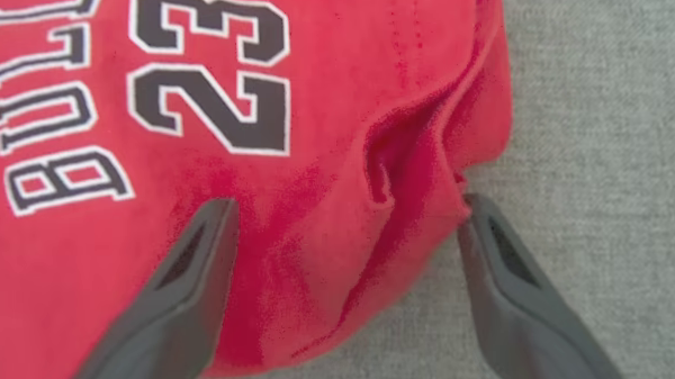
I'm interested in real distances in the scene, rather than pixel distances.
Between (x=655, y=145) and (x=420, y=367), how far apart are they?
0.228ft

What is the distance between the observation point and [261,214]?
0.12 metres

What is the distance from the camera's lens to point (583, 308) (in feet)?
0.36

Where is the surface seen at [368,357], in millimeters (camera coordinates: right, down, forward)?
(7, 36, 115)

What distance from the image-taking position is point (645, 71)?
0.387ft

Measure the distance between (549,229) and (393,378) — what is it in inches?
1.80

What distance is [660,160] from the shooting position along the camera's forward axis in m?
0.11

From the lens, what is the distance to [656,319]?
106 millimetres

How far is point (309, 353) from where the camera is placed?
11.6 centimetres

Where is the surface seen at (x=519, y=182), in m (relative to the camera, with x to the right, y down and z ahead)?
(0.040, -0.002, 0.117)

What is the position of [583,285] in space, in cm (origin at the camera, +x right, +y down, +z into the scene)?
(5.1, 2.0, 11.0)

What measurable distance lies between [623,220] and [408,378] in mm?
56

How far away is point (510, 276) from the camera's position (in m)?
0.09

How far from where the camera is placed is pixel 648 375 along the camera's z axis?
0.341 feet

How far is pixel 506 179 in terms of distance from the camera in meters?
0.12

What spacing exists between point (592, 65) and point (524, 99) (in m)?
0.02
